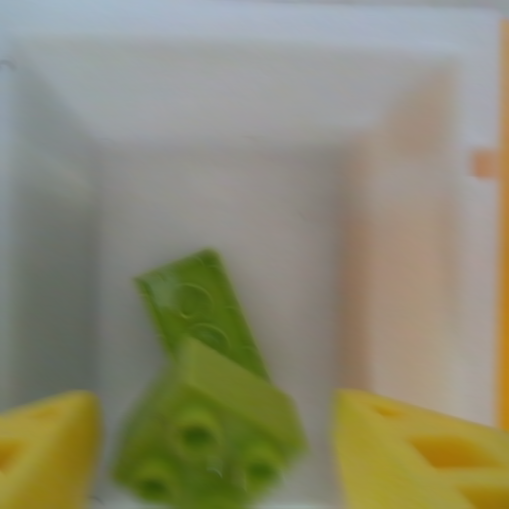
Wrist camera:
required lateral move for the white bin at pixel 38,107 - Left.
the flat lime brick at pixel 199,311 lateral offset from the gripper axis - Left: 0.5 centimeters.
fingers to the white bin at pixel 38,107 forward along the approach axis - 4.6 centimeters.
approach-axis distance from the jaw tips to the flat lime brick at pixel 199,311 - 6.3 centimeters.
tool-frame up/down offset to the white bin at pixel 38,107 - Up: 6.0 centimeters.
